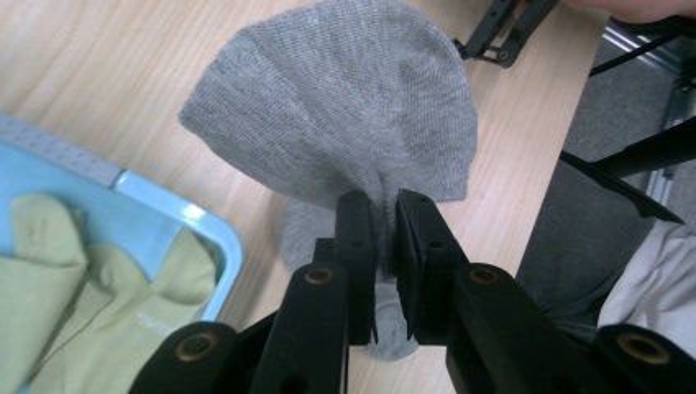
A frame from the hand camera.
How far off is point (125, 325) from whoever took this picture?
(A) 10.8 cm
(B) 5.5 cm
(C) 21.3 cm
(C) 21.3 cm
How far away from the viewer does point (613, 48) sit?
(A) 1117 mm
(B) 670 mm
(A) 1117 mm
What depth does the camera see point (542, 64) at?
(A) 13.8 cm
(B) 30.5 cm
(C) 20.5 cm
(B) 30.5 cm
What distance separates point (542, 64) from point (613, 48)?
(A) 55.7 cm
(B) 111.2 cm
(B) 111.2 cm
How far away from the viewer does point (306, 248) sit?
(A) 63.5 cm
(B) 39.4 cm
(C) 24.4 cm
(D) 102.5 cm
(C) 24.4 cm
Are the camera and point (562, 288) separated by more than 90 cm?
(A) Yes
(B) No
(B) No
